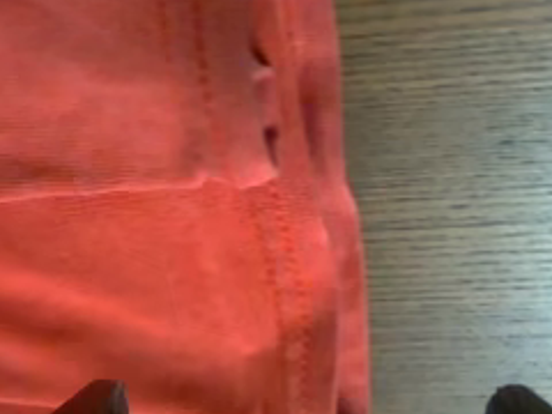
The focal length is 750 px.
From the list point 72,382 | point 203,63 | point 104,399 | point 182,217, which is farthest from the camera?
point 72,382

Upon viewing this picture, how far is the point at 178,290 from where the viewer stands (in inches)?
6.61

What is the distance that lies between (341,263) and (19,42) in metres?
0.079

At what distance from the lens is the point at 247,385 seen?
0.591ft

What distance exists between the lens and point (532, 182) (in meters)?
0.156

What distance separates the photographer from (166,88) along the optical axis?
0.447 ft

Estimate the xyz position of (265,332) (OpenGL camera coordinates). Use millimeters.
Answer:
(-2, -28, -172)

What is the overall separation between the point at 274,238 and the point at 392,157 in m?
0.030

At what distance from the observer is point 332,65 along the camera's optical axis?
5.52 inches

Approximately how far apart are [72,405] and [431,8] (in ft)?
0.311

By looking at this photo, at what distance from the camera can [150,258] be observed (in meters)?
0.164

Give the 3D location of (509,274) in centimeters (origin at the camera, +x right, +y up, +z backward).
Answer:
(5.3, -1.5, -16.8)

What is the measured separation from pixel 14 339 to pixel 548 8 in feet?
0.450

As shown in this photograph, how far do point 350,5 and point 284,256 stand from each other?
54 millimetres

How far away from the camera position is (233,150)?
0.466 ft

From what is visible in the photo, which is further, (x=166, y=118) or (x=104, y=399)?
(x=166, y=118)

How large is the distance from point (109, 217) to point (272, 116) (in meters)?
0.044

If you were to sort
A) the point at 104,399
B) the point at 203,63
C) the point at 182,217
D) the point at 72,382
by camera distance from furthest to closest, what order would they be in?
the point at 72,382, the point at 182,217, the point at 203,63, the point at 104,399

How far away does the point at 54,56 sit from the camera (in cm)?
13.4

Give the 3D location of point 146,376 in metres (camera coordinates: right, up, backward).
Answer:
(-0.030, -0.039, -0.180)

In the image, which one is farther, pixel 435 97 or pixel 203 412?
pixel 203 412

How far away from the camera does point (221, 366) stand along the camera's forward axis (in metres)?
0.178

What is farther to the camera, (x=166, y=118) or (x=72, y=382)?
(x=72, y=382)
